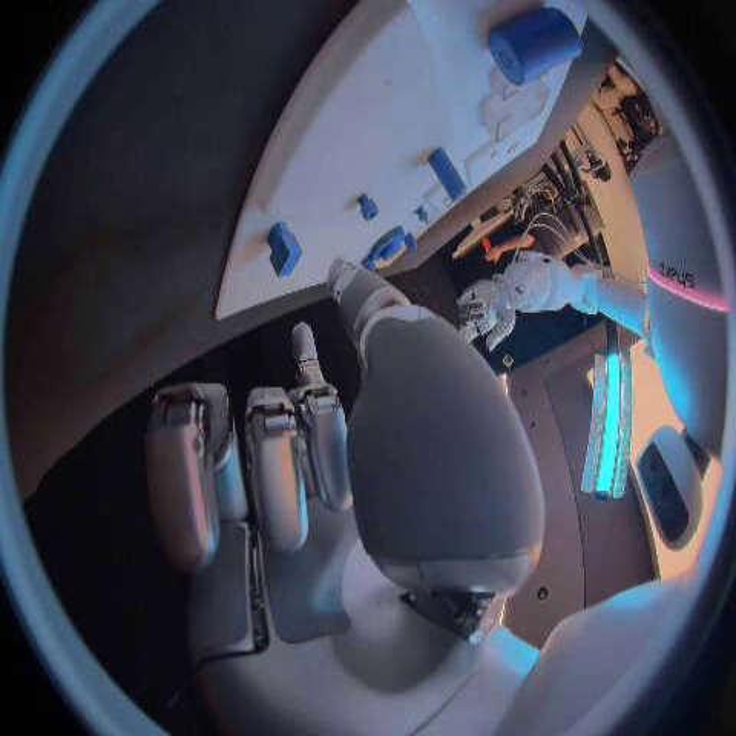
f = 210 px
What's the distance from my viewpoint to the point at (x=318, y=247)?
19.3 cm
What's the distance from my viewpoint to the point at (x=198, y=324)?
16.2 cm
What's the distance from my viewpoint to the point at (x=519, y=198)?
100.9 cm
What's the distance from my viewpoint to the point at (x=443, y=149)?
13.4 cm
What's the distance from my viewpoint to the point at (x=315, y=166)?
8.7 cm
